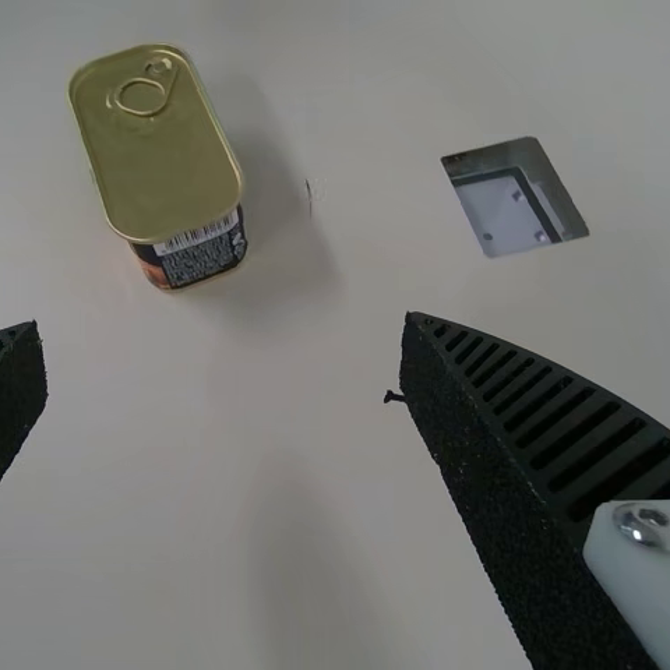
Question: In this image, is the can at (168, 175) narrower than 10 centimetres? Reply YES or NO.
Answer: YES

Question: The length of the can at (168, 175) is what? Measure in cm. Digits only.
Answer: 11.0

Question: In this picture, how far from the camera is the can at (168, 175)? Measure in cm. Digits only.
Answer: 22.3

